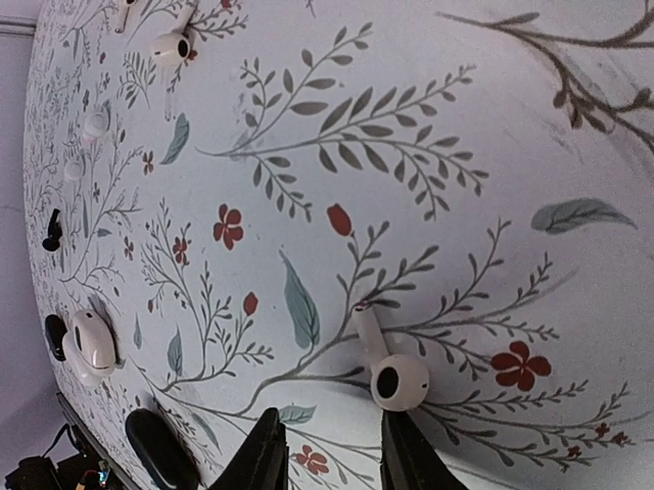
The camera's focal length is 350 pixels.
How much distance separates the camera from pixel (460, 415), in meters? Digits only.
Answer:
0.084
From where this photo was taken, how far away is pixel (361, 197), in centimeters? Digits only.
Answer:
9.3
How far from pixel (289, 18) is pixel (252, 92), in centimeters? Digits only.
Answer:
2.8
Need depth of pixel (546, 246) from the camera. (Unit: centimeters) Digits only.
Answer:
6.8
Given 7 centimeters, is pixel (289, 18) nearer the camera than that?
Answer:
No.
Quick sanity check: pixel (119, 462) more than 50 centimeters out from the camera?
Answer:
No.
